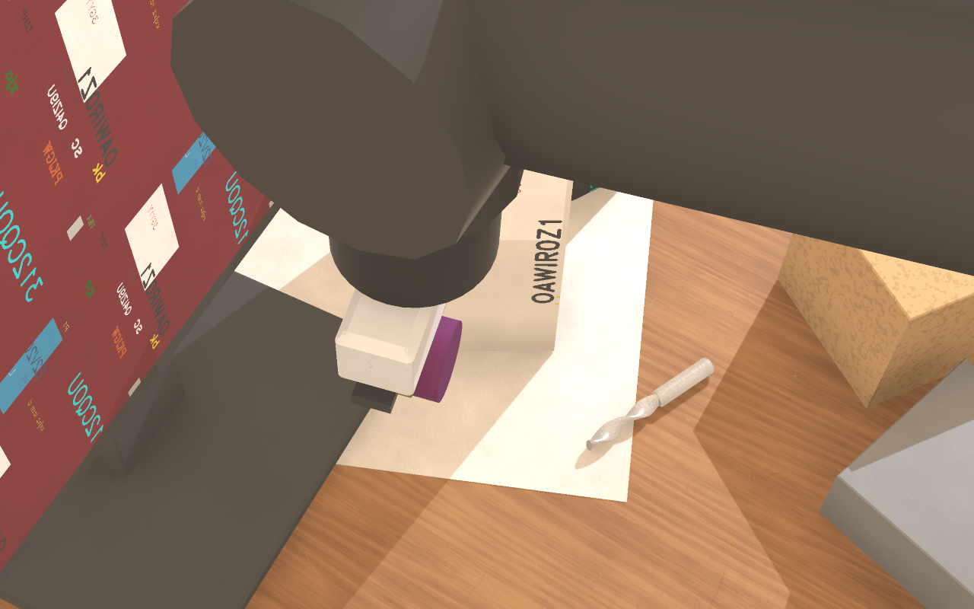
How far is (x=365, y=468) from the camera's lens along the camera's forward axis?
2.464 feet

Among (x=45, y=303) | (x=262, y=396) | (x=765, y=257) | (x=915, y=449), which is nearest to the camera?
(x=45, y=303)

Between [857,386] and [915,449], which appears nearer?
[915,449]

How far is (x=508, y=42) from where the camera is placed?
377 millimetres

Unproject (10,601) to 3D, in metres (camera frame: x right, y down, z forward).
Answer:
(-0.237, 0.148, 0.699)

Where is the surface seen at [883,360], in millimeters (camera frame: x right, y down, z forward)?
(209, 29, 740)

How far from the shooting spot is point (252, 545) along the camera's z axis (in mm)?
714

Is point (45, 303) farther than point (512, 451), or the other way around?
point (512, 451)

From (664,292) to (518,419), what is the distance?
121 millimetres

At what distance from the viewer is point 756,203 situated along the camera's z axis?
363 millimetres

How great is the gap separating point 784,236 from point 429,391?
0.33m

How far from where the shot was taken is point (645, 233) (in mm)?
841

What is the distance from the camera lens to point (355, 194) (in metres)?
0.42

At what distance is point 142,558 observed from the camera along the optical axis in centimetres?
70.9

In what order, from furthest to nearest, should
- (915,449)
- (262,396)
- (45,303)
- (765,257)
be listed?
(765,257)
(262,396)
(915,449)
(45,303)

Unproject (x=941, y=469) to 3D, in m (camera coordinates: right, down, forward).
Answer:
(0.229, 0.083, 0.710)

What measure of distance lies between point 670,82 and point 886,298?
1.302 feet

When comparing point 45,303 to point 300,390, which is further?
point 300,390

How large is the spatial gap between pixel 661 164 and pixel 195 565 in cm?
42.4

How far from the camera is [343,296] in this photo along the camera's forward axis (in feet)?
2.66

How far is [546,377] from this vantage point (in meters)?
0.78

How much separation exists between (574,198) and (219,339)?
22.9 centimetres

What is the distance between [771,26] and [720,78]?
17 mm
